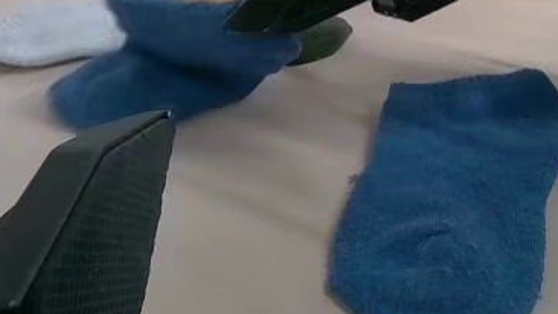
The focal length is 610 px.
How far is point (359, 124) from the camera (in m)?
0.300
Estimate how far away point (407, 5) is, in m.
0.274
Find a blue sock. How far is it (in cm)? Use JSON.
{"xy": [436, 255], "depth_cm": 21.6}
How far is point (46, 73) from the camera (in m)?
0.331
